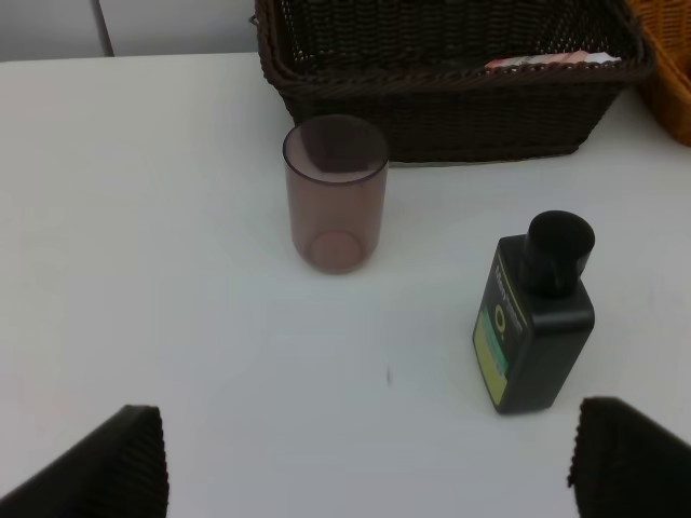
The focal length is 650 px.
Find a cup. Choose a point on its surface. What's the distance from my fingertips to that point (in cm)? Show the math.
Where the fingertips would meet: at (368, 422), depth ≈ 12.4 cm
Cup: at (336, 194), depth ≈ 40.4 cm
Ahead = object depth - fingertip depth = 40.4 - 12.4 = 28.0 cm
Right of the fingertips ≈ -1.2 cm
Down from the fingertips ≈ -7.2 cm
Total distance = sqrt(ahead^2 + right^2 + down^2) = sqrt(28.0^2 + (-1.2)^2 + (-7.2)^2) = 28.9 cm
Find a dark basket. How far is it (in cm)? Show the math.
Location: (454, 120)
Opposite edges: (269, 82), (636, 82)
Size in the image = 636 - 269 = 367 px
Physical size ≈ 26.8 cm
Depth = focal length * physical size / size in the image = 650 * 26.8 / 367 = 47.5 cm
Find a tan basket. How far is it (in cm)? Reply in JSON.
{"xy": [672, 65], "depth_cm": 55.4}
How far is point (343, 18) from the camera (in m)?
0.599
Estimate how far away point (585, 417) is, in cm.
11.7
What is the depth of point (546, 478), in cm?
38.2
